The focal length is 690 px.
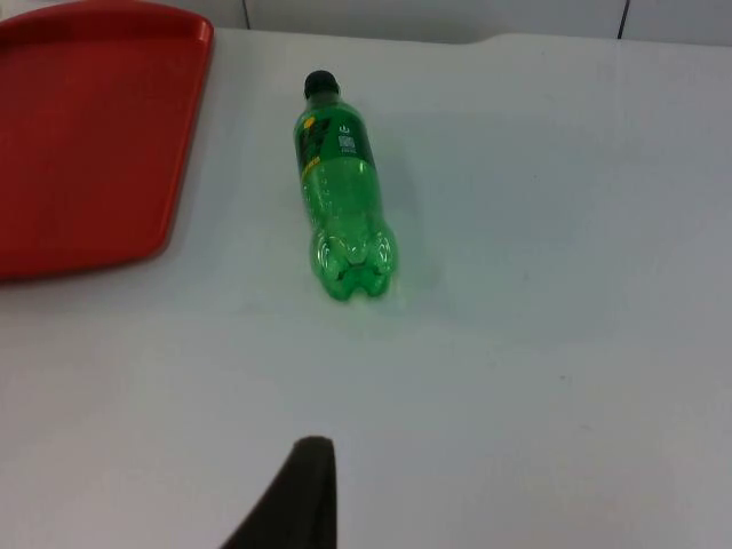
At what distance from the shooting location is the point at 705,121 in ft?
2.029

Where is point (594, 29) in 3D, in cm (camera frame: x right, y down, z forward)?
(23.2, -27.0, 71.4)

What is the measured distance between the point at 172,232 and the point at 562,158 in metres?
0.331

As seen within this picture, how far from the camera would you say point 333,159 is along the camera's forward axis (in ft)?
1.705

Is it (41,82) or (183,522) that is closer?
(183,522)

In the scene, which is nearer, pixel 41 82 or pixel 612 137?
pixel 612 137

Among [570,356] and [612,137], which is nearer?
[570,356]

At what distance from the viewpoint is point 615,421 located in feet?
1.428

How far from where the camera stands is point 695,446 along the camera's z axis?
0.422 meters

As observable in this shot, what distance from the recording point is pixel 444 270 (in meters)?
0.522

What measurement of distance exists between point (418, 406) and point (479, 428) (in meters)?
0.041

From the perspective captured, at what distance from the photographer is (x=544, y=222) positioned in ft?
1.799

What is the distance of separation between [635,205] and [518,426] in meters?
0.227

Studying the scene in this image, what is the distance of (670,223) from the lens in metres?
0.541

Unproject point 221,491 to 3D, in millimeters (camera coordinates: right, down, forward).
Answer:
(-86, 117, 418)

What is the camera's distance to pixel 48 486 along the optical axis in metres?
0.426

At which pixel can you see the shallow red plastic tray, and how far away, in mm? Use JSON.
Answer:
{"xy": [92, 126], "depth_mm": 646}

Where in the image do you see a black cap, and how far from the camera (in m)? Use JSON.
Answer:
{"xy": [321, 84], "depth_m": 0.606}

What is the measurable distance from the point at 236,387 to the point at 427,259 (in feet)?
0.568
